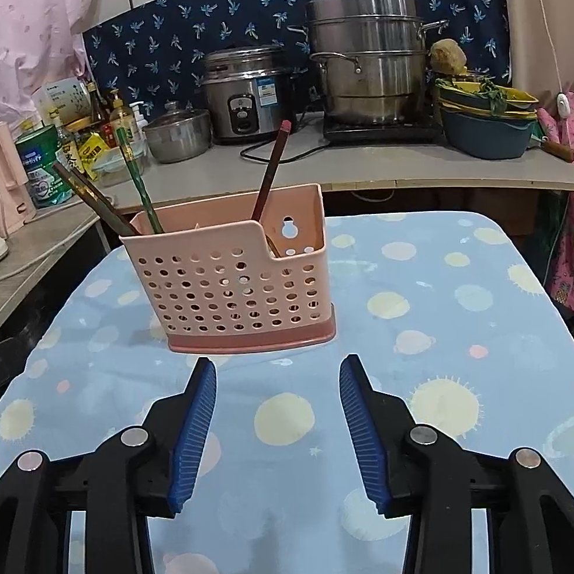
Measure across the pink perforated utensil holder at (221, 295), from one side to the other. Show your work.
Physical size ~ 15.9 cm
Opposite edges: (219, 197), (239, 352)
Size in pixels = sqrt((239 - 219)**2 + (352 - 197)**2) = 156 px
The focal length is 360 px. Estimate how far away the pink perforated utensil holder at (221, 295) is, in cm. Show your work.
Depth = focal length * physical size / size in pixels = 360 * 15.9 / 156 = 36.7 cm
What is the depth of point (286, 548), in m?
0.203
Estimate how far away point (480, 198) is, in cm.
67.6
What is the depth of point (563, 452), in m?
0.201
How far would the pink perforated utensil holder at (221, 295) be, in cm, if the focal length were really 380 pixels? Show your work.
Depth = focal length * physical size / size in pixels = 380 * 15.9 / 156 = 38.7 cm
